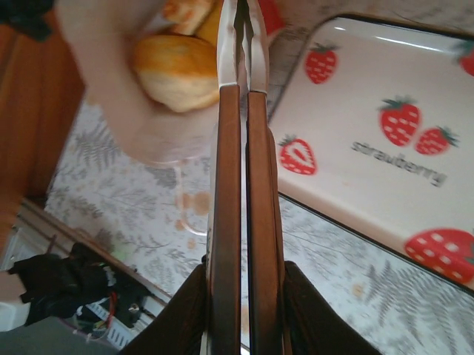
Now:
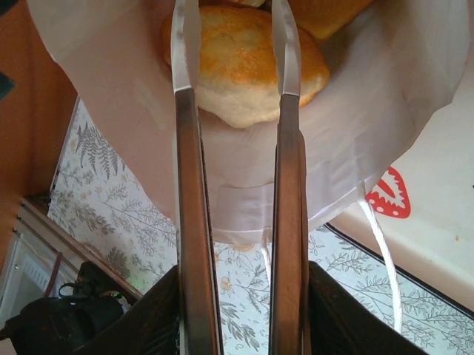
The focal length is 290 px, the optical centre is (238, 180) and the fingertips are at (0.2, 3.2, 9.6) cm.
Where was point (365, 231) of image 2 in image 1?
[288, 186]
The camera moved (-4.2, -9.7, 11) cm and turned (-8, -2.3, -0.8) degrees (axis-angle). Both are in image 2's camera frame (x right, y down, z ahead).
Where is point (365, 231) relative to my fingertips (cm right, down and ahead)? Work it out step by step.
In image 1: (288, 186)
Lens distortion: small
Corrected for the turn = (288, 186) rotated by (8, 2.3, 0.8) degrees = (301, 146)
Parallax in y = 146 - 231 = -85 px
Pixels from centre = 146 - 180 = -34 px
Depth = (focal length * move down - pixels from centre * move ahead) / parallax = (290 * (-9.7) - (-34) * 11) / (-85) = (-2813 - (-374)) / (-85) = -2439 / (-85) = 28.7 cm
Right of the camera = (x - centre x) * depth / focal length = (365 - 238) * 28.7 / 290 = 12.6 cm
Down from the camera = (y - centre y) * depth / focal length = (231 - 180) * 28.7 / 290 = 5.0 cm
From the fingertips = (right, down, depth) - fingertips = (12.6, 5.0, 28.7) - (0.2, 3.2, 9.6) = (12.4, 1.8, 19.1) cm
Would closing now pinch that exact spot? no
